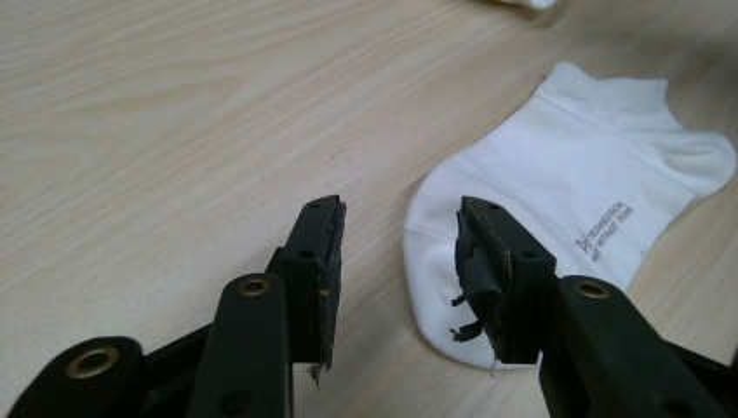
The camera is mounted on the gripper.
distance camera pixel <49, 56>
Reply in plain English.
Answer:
Depth: 16.4 centimetres.
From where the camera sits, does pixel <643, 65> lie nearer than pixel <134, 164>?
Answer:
no
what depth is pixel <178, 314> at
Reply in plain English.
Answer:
Around 11.9 centimetres.
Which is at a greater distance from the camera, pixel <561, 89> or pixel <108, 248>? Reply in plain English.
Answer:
Pixel <561, 89> is further away.
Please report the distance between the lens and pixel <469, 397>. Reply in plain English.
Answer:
That's 11.8 centimetres.
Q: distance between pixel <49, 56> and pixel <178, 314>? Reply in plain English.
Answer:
Around 13.5 centimetres, point to point.
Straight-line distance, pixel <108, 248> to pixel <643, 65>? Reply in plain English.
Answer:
approx 28.6 centimetres
